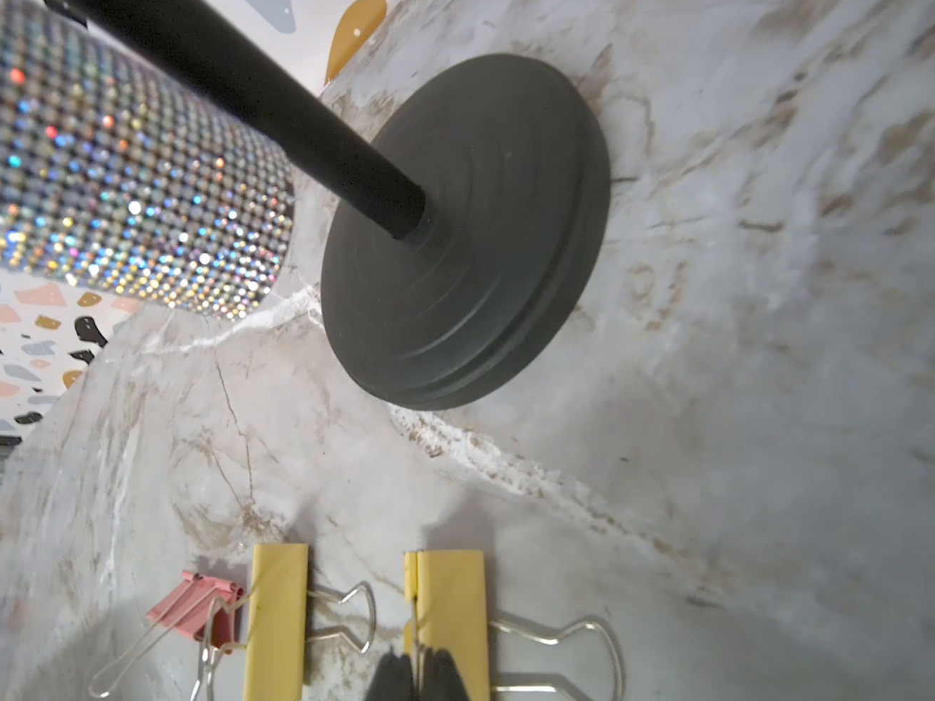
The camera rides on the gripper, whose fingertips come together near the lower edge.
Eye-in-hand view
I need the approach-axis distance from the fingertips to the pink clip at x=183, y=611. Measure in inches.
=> 3.6 inches
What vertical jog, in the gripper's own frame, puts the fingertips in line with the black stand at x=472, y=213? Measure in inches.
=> up: 2.8 inches
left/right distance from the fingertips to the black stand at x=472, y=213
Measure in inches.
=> right: 0.6 inches
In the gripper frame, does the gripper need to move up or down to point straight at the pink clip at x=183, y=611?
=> down
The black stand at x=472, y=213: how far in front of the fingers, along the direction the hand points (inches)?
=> 3.3 inches
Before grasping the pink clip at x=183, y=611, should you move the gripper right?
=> no
